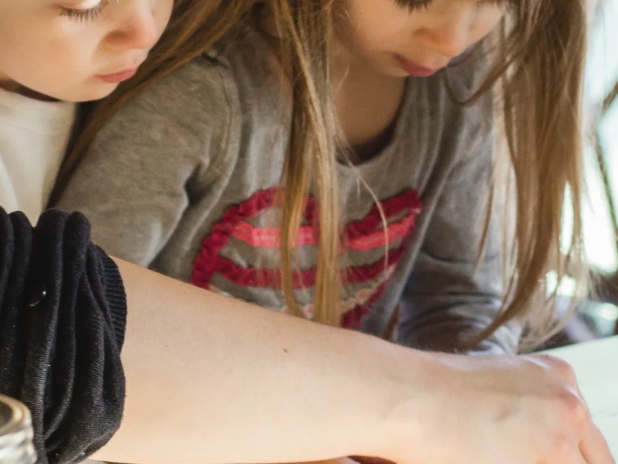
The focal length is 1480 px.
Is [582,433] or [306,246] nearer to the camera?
[582,433]

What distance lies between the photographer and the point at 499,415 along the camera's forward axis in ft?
3.09

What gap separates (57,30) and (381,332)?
53 centimetres

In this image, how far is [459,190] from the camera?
1.43m

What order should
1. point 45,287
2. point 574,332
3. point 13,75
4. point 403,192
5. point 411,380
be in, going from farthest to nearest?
1. point 574,332
2. point 403,192
3. point 13,75
4. point 411,380
5. point 45,287

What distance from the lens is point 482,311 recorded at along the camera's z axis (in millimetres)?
1460

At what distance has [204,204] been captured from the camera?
1.23 meters

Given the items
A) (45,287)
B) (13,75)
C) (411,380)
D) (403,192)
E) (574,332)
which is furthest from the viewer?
(574,332)

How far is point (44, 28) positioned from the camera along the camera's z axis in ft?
3.43

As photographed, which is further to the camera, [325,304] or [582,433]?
[325,304]

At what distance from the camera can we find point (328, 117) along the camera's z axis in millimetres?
1230

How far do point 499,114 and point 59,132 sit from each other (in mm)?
436

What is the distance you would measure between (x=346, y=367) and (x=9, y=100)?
42 centimetres

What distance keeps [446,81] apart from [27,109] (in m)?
0.44

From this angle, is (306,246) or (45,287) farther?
(306,246)

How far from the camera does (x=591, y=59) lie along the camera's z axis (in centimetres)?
135

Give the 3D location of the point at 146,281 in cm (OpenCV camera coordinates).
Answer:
(-8, 3, 76)

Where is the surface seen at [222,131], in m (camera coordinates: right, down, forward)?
(-0.07, -0.08, 1.21)

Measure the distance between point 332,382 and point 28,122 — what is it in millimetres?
431

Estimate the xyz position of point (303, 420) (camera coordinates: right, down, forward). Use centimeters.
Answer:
(0, 10, 82)

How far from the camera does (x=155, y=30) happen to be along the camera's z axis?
3.56 ft

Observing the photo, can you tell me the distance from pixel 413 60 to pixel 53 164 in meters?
0.31

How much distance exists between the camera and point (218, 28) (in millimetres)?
1208
